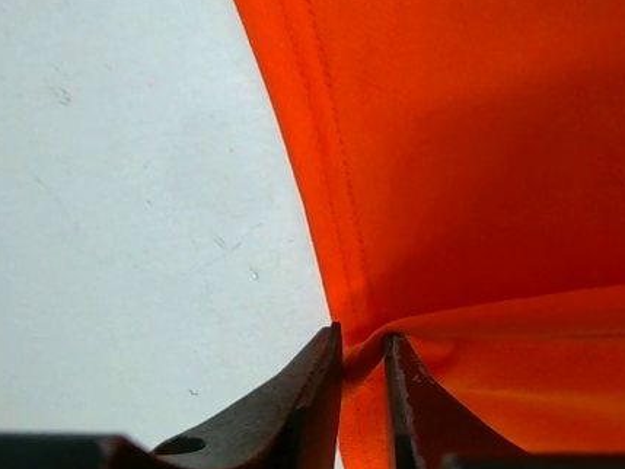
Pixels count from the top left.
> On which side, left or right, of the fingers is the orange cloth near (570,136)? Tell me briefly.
Right!
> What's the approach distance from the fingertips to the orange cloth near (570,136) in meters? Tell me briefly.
0.033 meters or so.
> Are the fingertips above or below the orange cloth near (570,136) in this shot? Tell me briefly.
In the shot, the fingertips are below the orange cloth near (570,136).
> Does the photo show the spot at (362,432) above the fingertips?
No.
